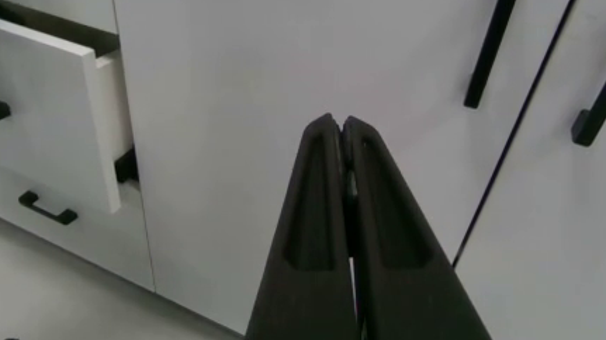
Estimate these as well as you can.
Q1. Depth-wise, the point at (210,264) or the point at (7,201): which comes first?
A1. the point at (210,264)

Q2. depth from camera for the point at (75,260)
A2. ~84.8 cm

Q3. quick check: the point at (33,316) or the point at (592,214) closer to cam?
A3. the point at (592,214)

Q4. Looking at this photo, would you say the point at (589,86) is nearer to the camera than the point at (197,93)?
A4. yes

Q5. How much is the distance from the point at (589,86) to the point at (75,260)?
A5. ~84.6 cm

